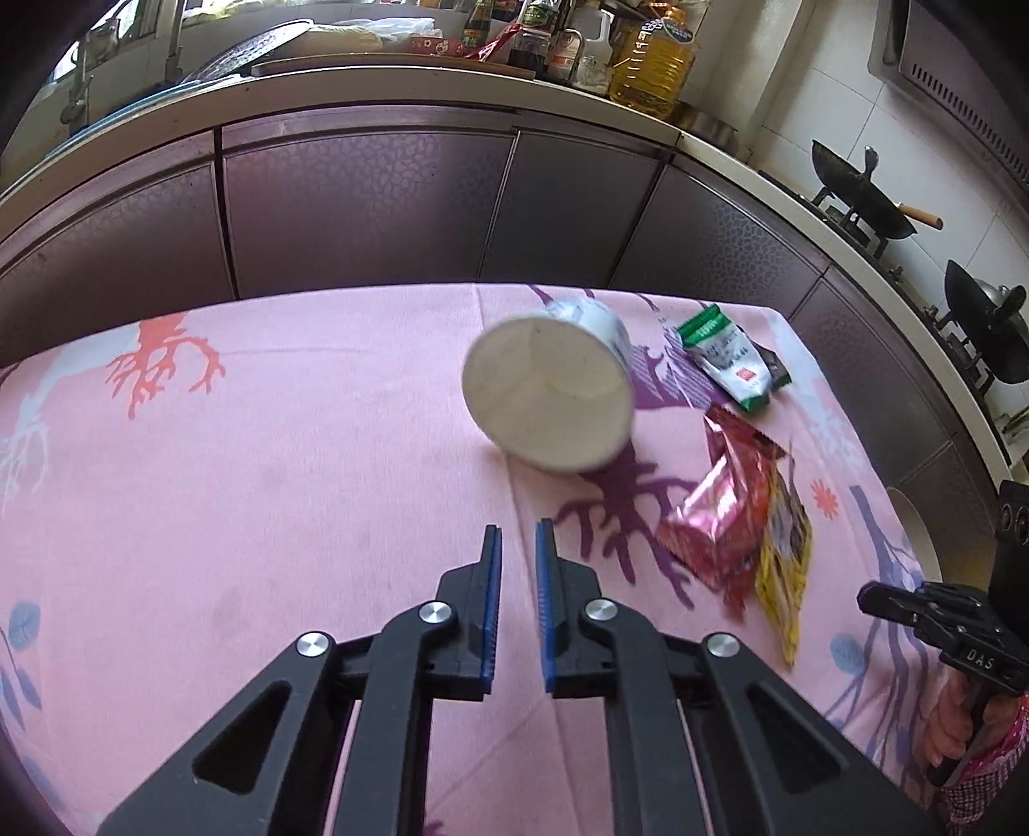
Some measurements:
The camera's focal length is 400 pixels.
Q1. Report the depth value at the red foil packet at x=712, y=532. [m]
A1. 0.153 metres

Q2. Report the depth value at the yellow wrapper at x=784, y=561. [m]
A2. 0.148 metres

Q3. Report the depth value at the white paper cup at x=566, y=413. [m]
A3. 0.151 metres

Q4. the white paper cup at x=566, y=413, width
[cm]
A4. 6.4 centimetres

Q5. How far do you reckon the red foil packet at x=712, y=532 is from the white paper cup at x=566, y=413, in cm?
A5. 8.3 centimetres

